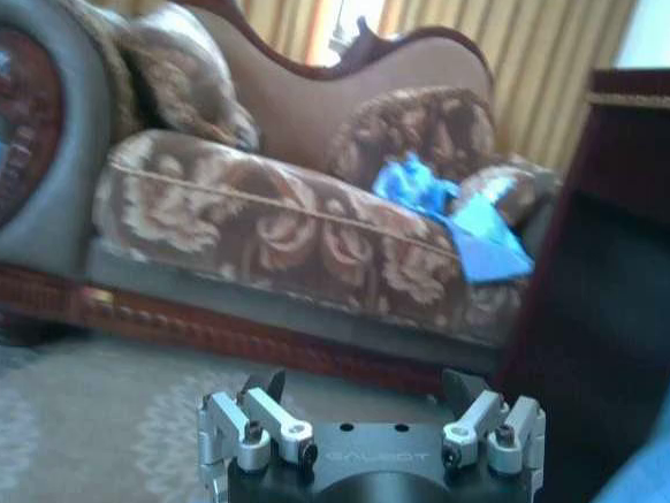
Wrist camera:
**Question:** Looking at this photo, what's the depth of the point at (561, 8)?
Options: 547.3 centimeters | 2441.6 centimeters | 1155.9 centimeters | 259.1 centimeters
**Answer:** 259.1 centimeters

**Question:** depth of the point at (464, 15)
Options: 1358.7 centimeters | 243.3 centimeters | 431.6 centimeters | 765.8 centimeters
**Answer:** 243.3 centimeters

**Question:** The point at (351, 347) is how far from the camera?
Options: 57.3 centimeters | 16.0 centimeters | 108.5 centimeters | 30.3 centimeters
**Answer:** 108.5 centimeters

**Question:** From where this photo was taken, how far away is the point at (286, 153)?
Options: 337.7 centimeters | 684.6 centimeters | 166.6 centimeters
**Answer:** 166.6 centimeters

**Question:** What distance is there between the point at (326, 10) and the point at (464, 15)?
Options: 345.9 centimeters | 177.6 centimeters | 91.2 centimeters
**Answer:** 91.2 centimeters

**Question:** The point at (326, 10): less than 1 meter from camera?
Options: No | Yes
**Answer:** No

